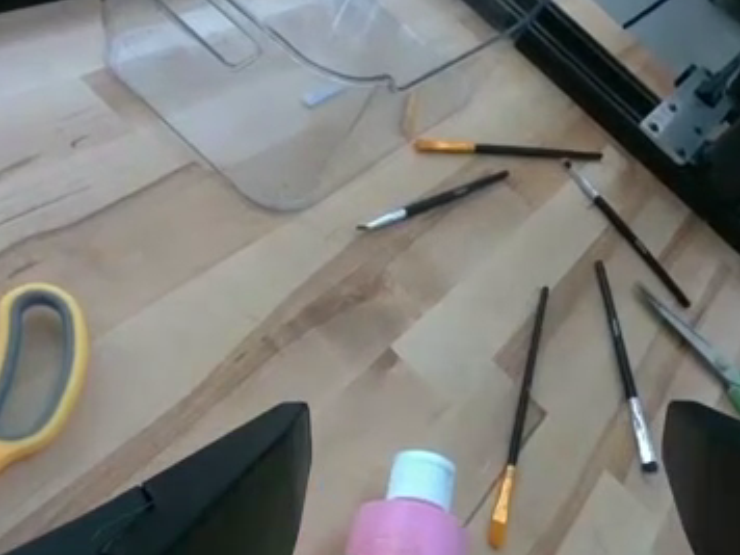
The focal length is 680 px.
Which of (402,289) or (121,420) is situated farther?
(402,289)

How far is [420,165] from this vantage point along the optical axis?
0.441 meters

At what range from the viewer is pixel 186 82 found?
0.345 meters

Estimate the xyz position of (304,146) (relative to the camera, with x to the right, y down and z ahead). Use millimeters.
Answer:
(-31, -63, 333)

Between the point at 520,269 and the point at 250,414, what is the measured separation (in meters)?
0.202

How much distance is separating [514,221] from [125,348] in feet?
0.844

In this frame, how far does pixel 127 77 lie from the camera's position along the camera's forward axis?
37.8 centimetres

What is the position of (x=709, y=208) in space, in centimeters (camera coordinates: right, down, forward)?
(27.9, -5.7, 53.2)

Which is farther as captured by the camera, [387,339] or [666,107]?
[666,107]

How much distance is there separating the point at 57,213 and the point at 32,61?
9.9cm

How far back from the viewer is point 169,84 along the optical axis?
1.168ft

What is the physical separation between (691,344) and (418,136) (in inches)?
9.18

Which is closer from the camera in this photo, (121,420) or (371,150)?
(121,420)

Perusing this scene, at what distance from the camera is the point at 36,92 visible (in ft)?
1.176

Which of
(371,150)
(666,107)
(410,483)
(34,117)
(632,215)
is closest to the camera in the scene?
(410,483)

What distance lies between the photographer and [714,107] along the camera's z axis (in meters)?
0.605

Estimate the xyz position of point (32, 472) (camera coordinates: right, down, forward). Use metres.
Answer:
(-0.125, 0.073, 0.257)

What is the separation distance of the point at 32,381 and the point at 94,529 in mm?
236

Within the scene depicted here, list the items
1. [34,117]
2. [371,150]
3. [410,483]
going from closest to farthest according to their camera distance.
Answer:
[410,483], [34,117], [371,150]

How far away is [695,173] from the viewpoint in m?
0.531

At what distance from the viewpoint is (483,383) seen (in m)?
0.359

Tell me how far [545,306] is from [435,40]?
9.54 inches

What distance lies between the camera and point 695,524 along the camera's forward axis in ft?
0.298
